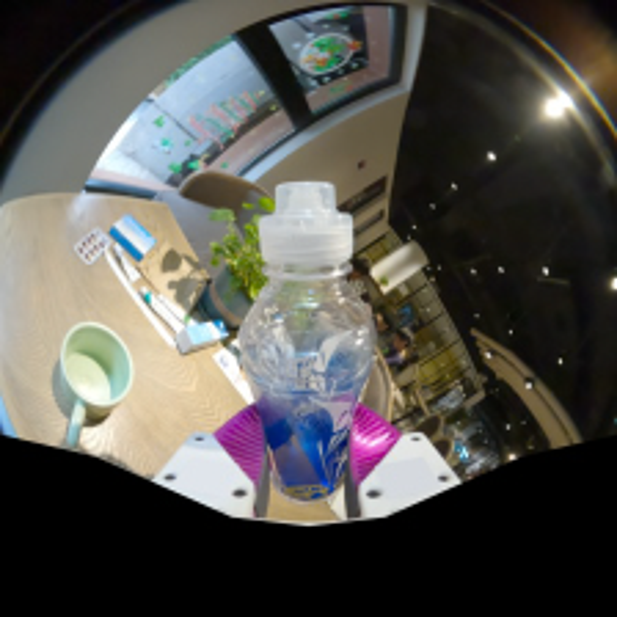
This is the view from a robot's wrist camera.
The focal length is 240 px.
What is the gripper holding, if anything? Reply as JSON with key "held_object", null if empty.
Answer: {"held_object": "clear plastic bottle"}
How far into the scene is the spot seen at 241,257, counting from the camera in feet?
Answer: 1.5 ft
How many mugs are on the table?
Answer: One
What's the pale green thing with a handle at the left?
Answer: A mug
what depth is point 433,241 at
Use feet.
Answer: 14.9 ft
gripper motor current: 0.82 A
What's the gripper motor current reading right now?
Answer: 0.82 A
